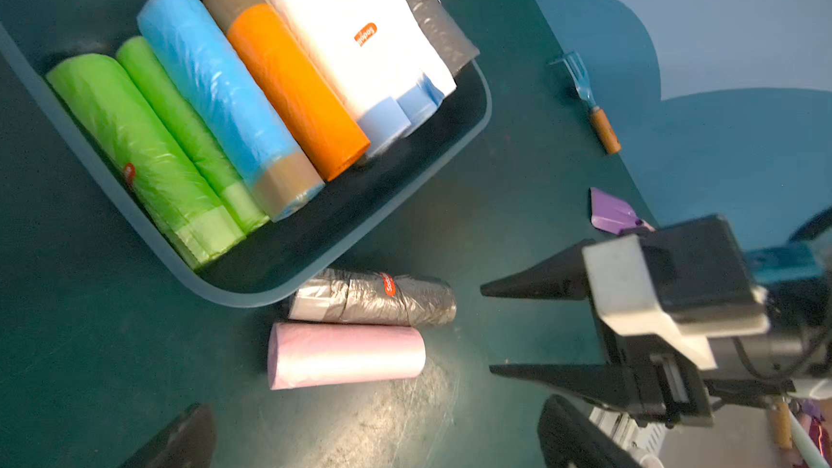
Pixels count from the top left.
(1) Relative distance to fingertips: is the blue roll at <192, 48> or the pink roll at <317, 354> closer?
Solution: The pink roll.
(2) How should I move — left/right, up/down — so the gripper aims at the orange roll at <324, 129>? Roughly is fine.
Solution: Left: 4 cm / up: 4 cm.
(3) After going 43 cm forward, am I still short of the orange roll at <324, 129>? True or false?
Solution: False.
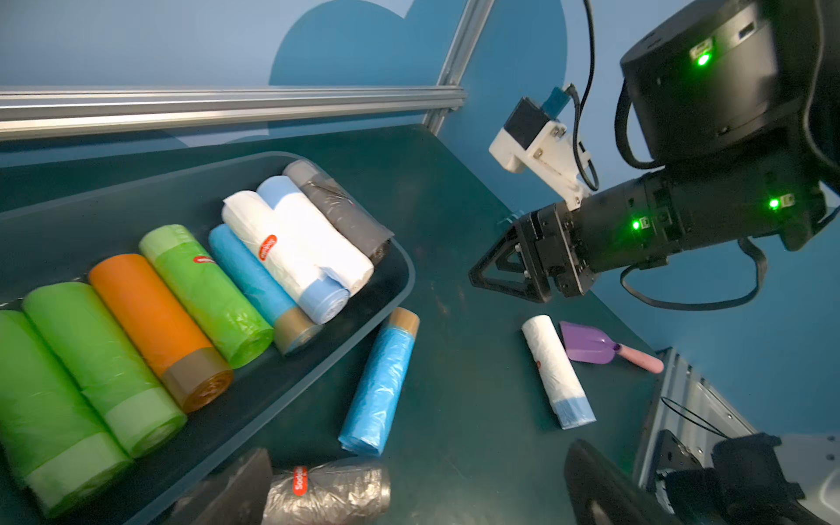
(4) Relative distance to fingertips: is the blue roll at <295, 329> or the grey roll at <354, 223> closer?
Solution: The blue roll.
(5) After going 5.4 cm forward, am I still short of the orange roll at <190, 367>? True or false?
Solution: True.
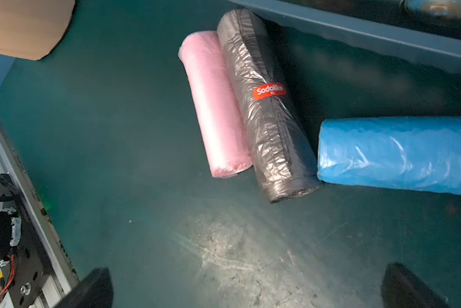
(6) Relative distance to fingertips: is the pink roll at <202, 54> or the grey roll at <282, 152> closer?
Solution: The grey roll.
